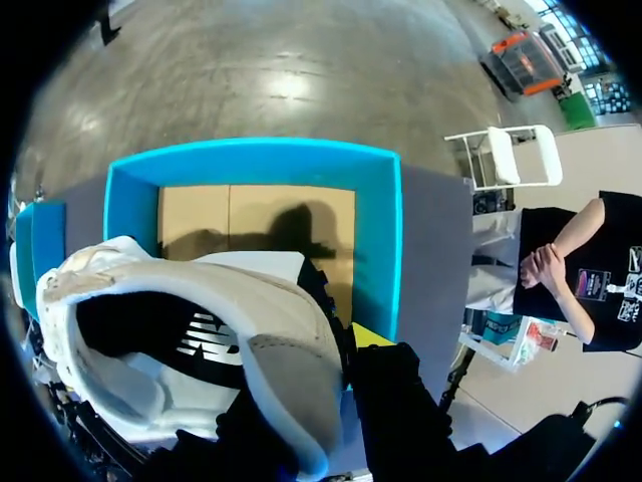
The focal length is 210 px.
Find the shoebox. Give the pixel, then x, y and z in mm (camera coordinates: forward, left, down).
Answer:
(386, 231), at (256, -63, -19)

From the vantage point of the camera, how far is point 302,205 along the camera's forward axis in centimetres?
33.6

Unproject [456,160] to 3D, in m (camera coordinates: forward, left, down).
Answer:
(1.377, -0.966, -0.690)

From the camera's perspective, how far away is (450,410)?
53.94 inches

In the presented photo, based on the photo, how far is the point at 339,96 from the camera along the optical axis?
1118mm

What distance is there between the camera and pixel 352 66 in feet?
3.683

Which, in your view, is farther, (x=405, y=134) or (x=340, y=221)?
(x=405, y=134)

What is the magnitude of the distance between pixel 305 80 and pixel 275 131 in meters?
0.445

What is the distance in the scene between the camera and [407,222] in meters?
0.403

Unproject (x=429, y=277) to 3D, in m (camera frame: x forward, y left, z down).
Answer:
(0.424, -0.205, 0.067)

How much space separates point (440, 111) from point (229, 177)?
5.897 ft

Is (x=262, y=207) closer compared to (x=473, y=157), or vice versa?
(x=262, y=207)

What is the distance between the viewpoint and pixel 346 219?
35.7 cm

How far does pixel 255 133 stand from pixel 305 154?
41.22 inches

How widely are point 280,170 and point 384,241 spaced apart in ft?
0.547

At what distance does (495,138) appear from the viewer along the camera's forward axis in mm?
948

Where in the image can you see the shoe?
(252, 332)

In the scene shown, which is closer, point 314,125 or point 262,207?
point 262,207

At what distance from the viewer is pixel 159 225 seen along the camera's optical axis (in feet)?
0.892
